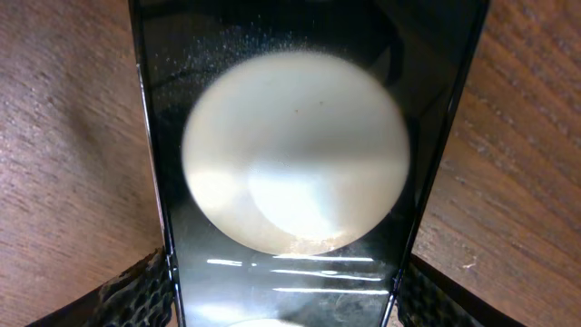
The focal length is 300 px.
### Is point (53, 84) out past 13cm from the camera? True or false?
false

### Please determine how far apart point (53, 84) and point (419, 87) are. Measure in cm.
The direct distance between point (53, 84) and point (419, 87) works out to 9.4cm.

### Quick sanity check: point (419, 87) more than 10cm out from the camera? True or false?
false

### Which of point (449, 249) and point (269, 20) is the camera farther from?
Of the two, point (449, 249) and point (269, 20), the farther is point (449, 249).

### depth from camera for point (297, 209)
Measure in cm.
Measured from the camera, point (297, 209) is 8.3cm away.

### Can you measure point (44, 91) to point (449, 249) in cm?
The distance from point (44, 91) to point (449, 249) is 13.0cm.

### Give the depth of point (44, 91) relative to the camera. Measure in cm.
The range from the camera to point (44, 91) is 7.7cm.

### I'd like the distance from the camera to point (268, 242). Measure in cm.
Point (268, 242) sits 8.8cm from the camera.

